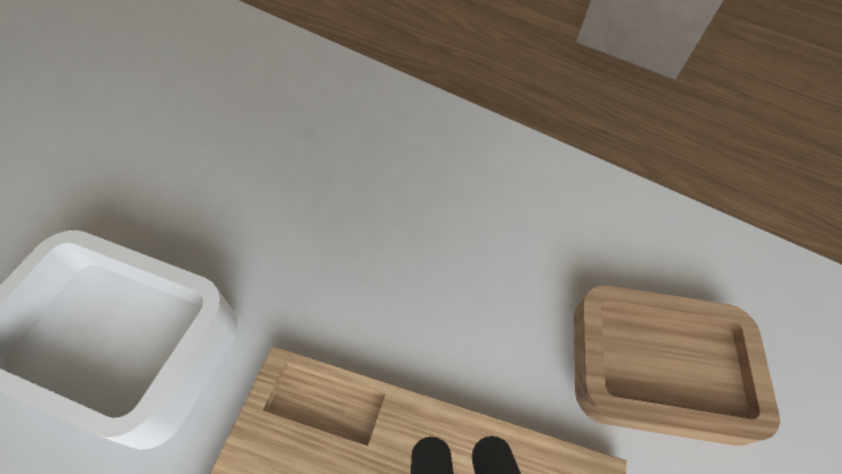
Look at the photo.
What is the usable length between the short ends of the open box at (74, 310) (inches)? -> 3.4
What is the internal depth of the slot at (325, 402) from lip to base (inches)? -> 0.3
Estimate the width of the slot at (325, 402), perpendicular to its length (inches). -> 0.9
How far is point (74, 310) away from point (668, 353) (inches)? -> 12.0
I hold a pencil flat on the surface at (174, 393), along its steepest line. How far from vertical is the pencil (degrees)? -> 1
